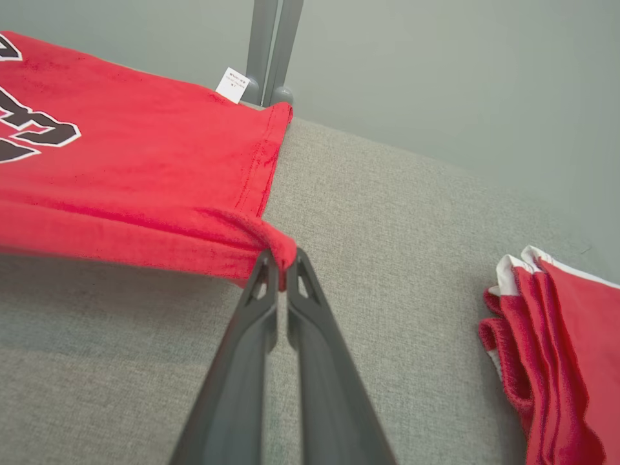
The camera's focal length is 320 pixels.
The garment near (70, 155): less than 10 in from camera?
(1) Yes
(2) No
1
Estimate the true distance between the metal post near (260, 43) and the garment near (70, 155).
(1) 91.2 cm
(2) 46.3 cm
2
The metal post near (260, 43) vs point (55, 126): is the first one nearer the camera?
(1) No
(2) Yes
1
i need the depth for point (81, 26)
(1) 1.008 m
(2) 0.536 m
2
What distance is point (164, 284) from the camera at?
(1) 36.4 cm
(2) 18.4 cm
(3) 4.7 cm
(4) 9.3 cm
2
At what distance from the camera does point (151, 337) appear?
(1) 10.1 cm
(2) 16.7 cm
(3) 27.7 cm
2
